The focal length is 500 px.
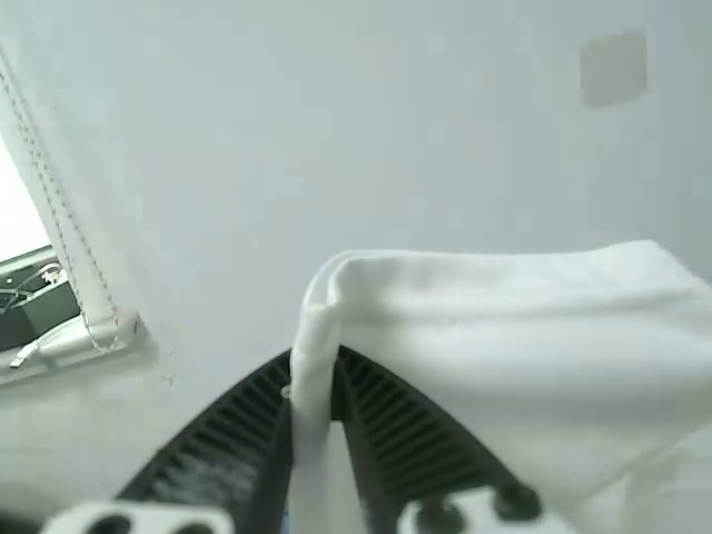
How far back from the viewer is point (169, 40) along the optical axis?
50.9 centimetres

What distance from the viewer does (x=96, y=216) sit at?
57.4cm

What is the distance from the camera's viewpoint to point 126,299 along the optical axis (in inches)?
23.93

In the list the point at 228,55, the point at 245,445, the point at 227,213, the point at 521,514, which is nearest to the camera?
the point at 521,514

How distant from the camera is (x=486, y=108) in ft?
1.713

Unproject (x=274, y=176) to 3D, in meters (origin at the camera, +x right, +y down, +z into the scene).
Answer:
(-0.087, -0.101, 0.552)

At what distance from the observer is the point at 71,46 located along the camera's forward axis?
0.509m

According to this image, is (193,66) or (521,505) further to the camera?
(193,66)

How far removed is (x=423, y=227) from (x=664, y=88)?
27.6 cm

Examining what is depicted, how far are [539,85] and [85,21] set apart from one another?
46.0 cm

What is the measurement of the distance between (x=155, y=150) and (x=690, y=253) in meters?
0.593

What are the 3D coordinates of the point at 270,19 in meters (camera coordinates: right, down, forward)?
(-0.084, -0.252, 0.511)

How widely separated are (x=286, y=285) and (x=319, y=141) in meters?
0.168

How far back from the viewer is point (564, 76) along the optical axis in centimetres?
51.1

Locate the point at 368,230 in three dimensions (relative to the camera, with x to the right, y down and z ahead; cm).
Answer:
(1.7, -4.2, 56.0)

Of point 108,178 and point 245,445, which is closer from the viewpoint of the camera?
point 245,445

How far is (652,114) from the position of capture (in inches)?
20.13

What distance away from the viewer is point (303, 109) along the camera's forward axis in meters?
0.532

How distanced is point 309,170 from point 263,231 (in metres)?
0.088

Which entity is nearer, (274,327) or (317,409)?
(317,409)

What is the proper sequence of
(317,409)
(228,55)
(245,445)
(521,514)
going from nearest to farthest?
(521,514) < (245,445) < (317,409) < (228,55)

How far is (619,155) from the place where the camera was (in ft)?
1.719

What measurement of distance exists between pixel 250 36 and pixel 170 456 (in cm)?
51.0
